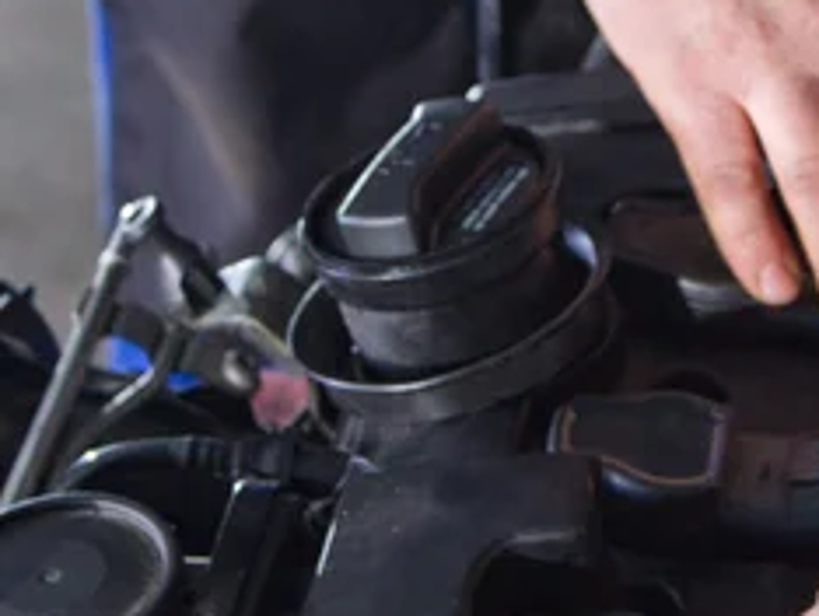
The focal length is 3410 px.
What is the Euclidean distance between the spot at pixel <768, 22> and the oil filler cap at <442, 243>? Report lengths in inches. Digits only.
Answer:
6.0
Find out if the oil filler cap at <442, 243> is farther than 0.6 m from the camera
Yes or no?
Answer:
Yes
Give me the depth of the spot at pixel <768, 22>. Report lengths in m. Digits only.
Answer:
1.227
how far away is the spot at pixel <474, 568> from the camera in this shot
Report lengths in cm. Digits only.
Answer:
112.3
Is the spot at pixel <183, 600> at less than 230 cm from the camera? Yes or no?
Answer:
Yes
